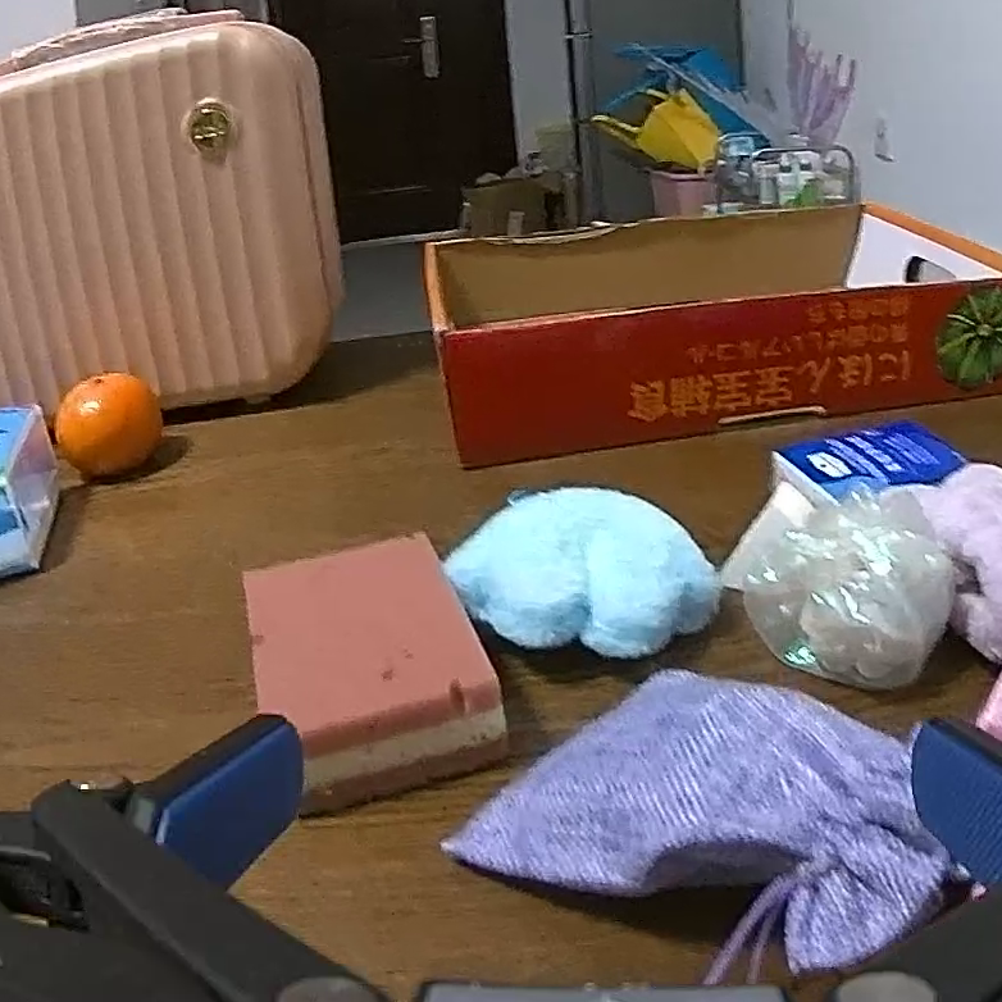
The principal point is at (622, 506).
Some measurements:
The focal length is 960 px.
Input: Can you work out the 3D position of the pink sponge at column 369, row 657 relative to the camera? Please use x right, y down, z forward and give the numbers in inches.
Output: (-2.9, 2.0, 11.1)
